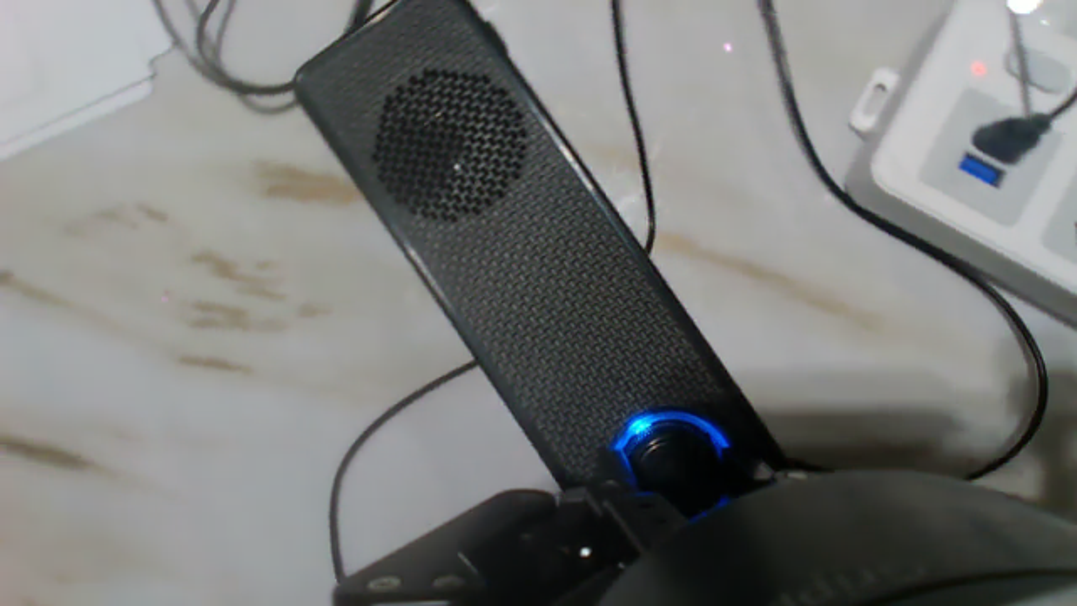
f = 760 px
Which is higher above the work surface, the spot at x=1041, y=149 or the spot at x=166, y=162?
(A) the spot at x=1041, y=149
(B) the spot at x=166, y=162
A
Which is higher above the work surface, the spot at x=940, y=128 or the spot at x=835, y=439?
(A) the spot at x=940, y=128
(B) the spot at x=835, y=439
A
